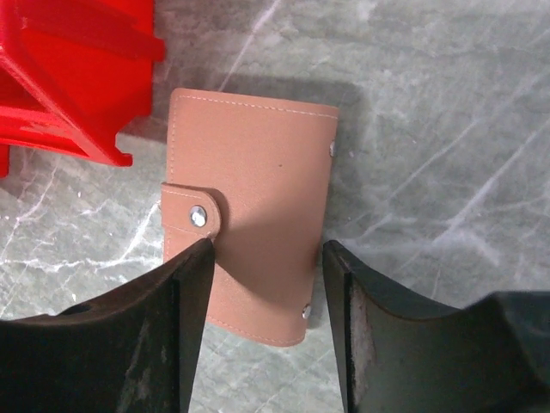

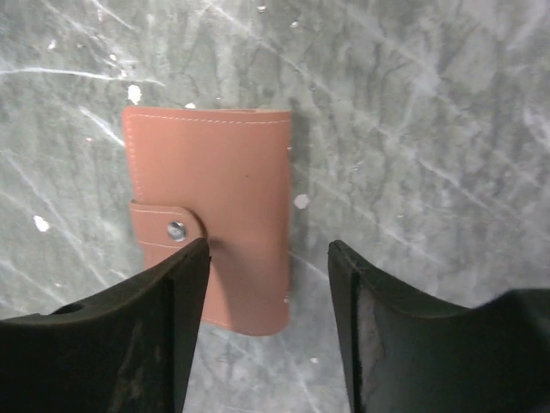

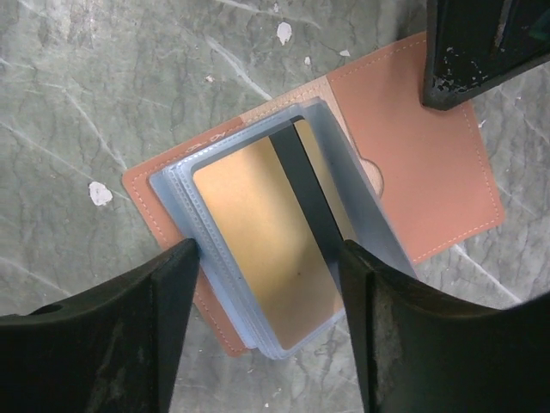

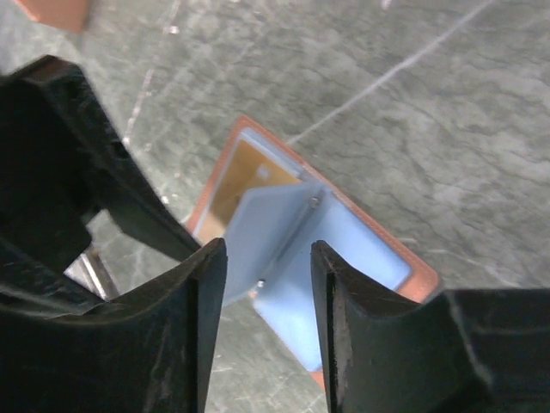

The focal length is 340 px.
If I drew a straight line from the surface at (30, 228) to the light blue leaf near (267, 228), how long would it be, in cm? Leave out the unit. 11.6
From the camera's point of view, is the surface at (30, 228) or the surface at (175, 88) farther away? surface at (175, 88)
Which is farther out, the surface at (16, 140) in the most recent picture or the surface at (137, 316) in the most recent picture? surface at (16, 140) in the most recent picture
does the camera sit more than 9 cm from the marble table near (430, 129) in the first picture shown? yep
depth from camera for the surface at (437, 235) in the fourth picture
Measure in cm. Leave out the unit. 16.9
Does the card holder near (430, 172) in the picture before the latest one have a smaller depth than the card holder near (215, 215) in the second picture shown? nope
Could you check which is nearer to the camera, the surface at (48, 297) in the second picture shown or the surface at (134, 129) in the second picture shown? surface at (134, 129) in the second picture shown
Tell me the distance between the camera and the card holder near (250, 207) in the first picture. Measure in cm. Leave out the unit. 13.9
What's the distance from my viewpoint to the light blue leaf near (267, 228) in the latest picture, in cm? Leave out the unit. 18.7
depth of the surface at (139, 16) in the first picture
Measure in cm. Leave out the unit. 15.7
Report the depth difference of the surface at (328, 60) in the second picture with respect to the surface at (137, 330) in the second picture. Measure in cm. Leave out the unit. 6.2
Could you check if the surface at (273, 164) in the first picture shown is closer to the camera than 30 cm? yep
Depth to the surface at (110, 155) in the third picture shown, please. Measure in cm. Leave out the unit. 14.4
